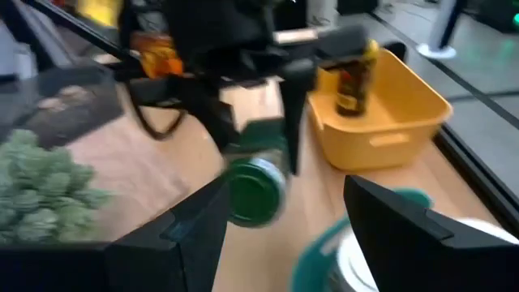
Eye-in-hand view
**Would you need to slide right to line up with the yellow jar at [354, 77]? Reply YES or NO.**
YES

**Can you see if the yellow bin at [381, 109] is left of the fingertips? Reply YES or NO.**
NO

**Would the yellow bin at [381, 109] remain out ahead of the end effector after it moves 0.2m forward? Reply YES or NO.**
YES

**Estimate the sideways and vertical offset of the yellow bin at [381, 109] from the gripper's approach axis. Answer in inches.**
The in-plane displacement from the gripper axis to the yellow bin at [381, 109] amounts to 7.5in right and 1.7in down.

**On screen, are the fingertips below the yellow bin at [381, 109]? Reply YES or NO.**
YES.

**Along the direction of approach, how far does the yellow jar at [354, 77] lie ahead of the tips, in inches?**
The forward offset of the yellow jar at [354, 77] from the gripper's fingertips along the tool axis is 11.6in.

